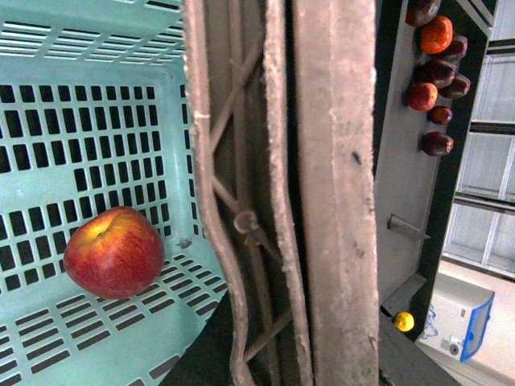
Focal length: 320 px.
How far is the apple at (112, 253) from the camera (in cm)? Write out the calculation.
Physical size ≈ 7.6 cm
Edges: (90, 220), (139, 292)
Size in pixels = √((139 − 90)² + (292 − 220)²) = 87 px
Distance = focal length × physical size ÷ size in pixels = 320 × 7.6 ÷ 87 = 28.0 cm
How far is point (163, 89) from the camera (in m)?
0.320
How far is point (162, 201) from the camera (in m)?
0.347
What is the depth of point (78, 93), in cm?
27.5
